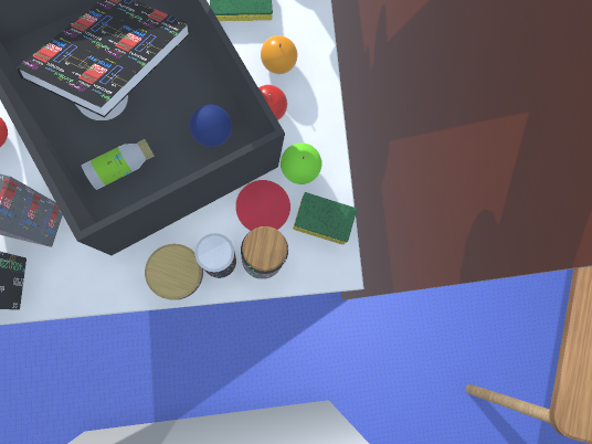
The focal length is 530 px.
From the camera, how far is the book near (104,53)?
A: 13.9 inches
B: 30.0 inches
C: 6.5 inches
B

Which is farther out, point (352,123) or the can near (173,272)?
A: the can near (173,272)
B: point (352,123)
B

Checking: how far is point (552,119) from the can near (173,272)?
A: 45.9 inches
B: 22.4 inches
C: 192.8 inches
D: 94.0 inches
B

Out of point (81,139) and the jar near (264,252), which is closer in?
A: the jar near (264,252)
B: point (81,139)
A

